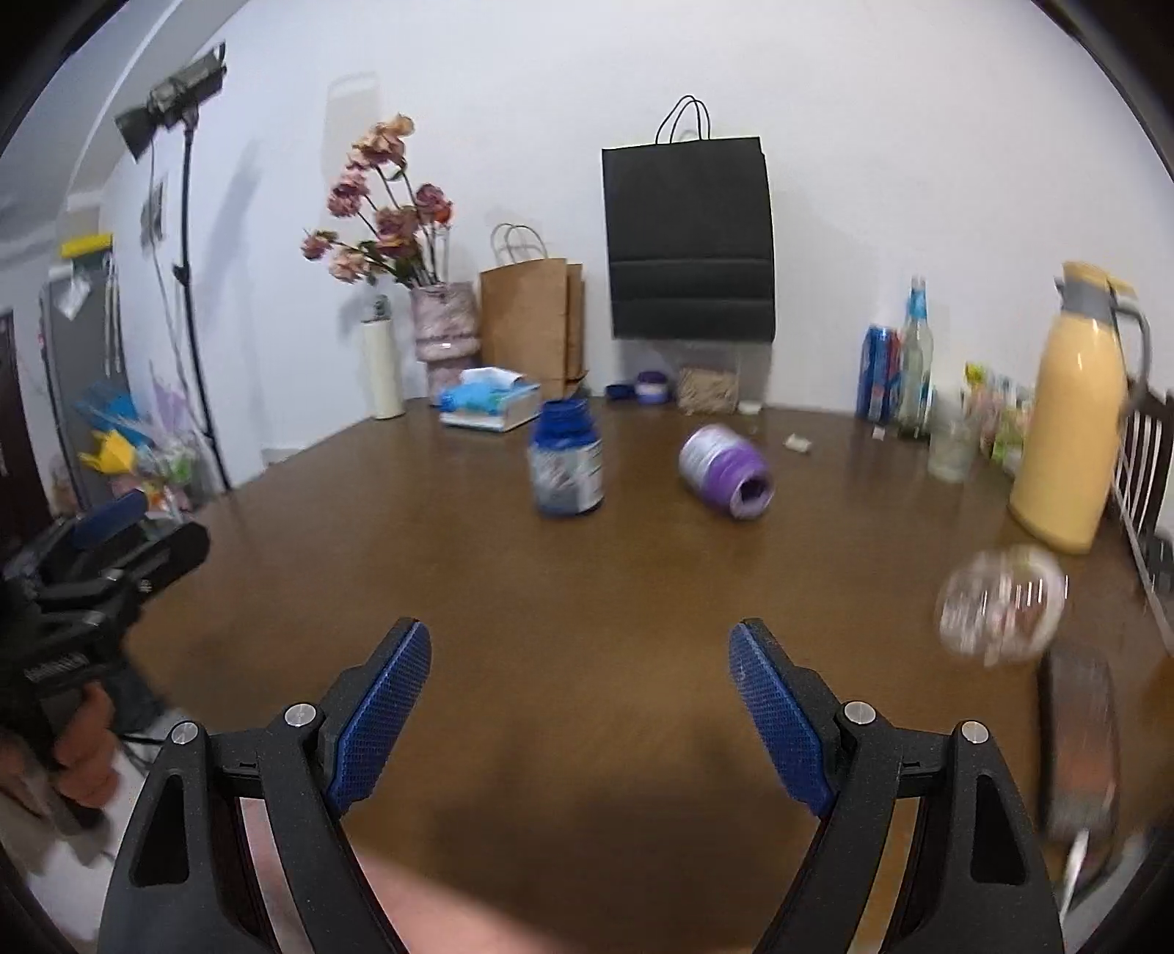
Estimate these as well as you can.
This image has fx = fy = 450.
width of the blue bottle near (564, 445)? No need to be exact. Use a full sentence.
The span of the blue bottle near (564, 445) from edge to edge is 63 mm.
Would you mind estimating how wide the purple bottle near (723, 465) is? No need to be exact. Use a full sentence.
To fit around the purple bottle near (723, 465), the fingers should spread 66 mm.
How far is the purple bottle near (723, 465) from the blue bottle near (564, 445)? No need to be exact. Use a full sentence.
The real-world distance between the purple bottle near (723, 465) and the blue bottle near (564, 445) is approximately 139 mm.
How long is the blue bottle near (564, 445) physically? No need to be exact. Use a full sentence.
The physical length of the blue bottle near (564, 445) comes to roughly 102 mm.
